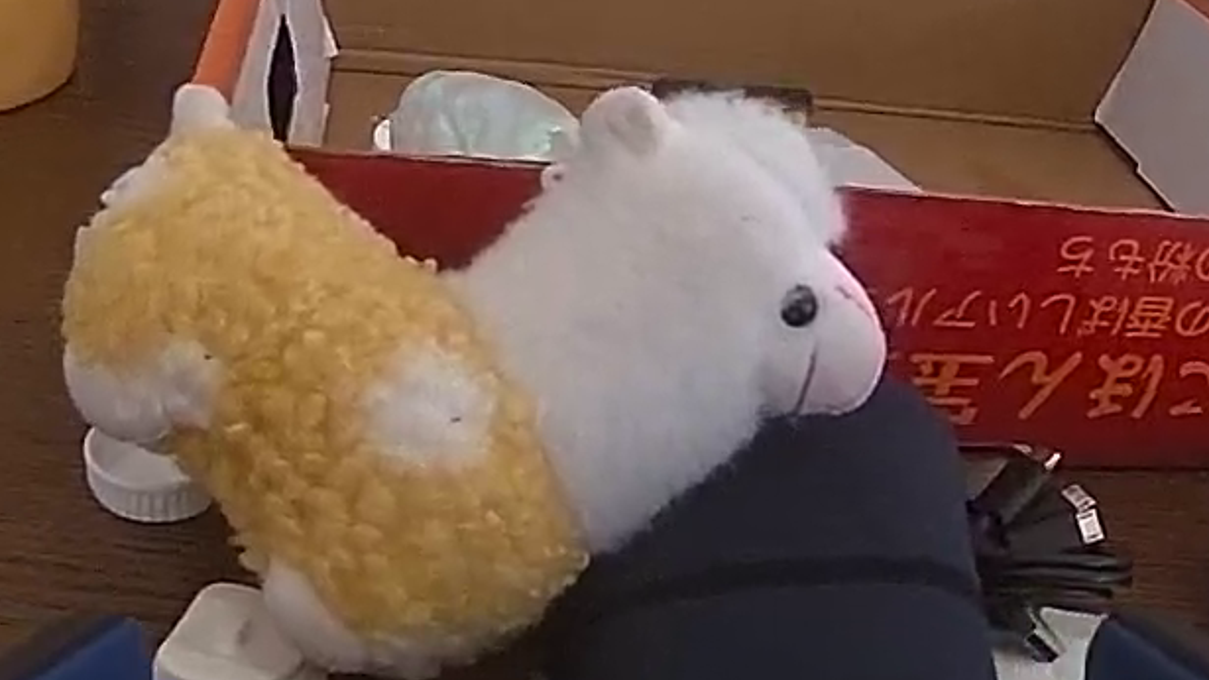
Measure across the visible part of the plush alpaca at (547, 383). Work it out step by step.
Physical size: about 13.4 cm
Endpoints: (67, 383), (873, 383)
Size in pixels = 873 - 67 = 806 px
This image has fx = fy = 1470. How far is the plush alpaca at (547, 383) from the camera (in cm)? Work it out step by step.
Depth = focal length * physical size / size in pixels = 1470 * 13.4 / 806 = 24.4 cm
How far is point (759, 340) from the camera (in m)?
0.239
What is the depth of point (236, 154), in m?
0.243
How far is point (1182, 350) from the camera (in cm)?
32.4
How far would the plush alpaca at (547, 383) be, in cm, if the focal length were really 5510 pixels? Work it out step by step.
Depth = focal length * physical size / size in pixels = 5510 * 13.4 / 806 = 91.6 cm
